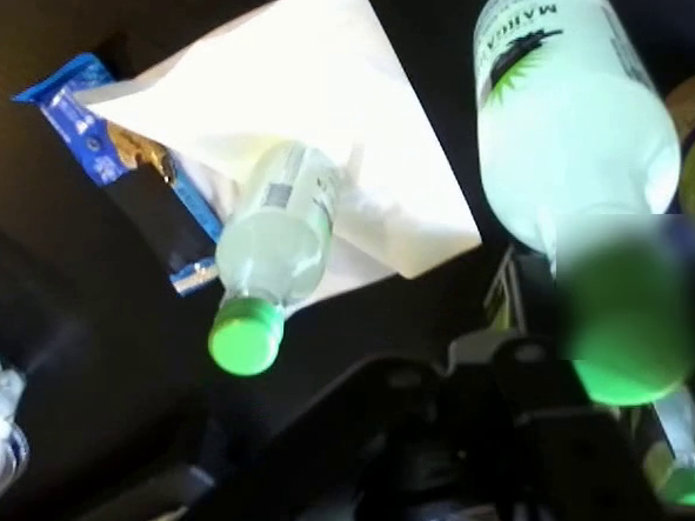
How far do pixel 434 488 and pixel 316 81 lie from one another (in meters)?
0.349

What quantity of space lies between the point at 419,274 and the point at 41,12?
239 mm

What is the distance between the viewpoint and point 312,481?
101 millimetres

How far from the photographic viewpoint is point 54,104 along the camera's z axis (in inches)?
17.83

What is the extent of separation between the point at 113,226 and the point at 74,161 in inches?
1.63

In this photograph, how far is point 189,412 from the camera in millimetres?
562

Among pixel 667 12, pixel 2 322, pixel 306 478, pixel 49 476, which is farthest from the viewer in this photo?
pixel 49 476

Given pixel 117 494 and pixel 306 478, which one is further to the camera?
pixel 117 494

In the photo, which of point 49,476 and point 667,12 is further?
point 49,476

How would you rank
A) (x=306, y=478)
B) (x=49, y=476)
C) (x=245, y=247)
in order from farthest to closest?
(x=49, y=476), (x=245, y=247), (x=306, y=478)

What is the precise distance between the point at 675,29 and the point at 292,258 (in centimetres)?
23.1

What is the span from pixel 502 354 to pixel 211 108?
33.5cm

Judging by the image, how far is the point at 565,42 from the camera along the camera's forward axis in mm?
204

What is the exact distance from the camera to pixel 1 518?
2.009 feet

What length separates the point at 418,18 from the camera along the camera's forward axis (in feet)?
1.420

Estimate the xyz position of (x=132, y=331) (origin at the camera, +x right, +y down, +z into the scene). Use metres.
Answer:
(-0.125, 0.041, 0.536)

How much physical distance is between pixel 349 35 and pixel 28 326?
260 mm

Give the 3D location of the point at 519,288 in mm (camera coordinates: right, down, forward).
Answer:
(30, 5, 151)

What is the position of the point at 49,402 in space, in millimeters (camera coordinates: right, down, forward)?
(-180, 87, 565)

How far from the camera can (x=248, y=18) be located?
0.426 metres

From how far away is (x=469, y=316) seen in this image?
51.5 centimetres

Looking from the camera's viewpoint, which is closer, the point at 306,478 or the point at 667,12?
the point at 306,478

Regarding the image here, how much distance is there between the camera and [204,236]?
0.488 metres
